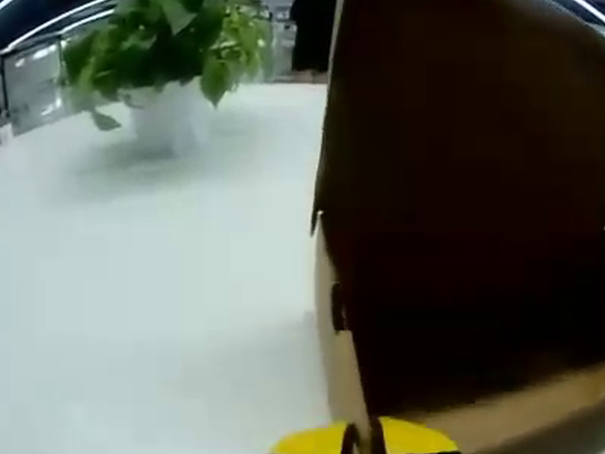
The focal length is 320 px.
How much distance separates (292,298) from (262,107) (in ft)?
1.969

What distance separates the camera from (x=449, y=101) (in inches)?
6.21

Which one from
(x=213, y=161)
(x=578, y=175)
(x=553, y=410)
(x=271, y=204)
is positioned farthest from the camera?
(x=213, y=161)

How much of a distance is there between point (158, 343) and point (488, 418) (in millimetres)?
245

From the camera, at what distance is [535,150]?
0.556 ft

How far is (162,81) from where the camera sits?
1.312ft

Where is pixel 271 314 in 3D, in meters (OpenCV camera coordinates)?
(-0.026, 0.069, 0.252)

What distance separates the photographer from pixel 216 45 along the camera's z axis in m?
0.426

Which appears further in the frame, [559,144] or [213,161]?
[213,161]

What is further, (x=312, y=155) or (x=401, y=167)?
(x=312, y=155)

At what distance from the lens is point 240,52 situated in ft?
1.547

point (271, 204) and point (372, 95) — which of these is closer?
point (372, 95)

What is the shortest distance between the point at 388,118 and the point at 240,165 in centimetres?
34.1

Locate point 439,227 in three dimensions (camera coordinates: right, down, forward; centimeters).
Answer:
(8.8, -0.2, 19.6)

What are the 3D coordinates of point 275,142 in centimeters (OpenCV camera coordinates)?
(-4.9, -14.5, 54.7)

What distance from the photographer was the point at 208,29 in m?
0.401

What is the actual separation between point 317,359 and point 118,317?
7.06 inches

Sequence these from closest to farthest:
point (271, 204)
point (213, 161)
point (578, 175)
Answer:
point (578, 175), point (271, 204), point (213, 161)

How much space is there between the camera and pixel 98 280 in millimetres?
281

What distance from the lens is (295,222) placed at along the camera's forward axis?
0.354 meters

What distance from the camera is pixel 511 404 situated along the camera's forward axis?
0.511 ft

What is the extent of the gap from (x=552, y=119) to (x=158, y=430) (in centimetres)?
33.3

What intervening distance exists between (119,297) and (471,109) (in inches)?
12.37
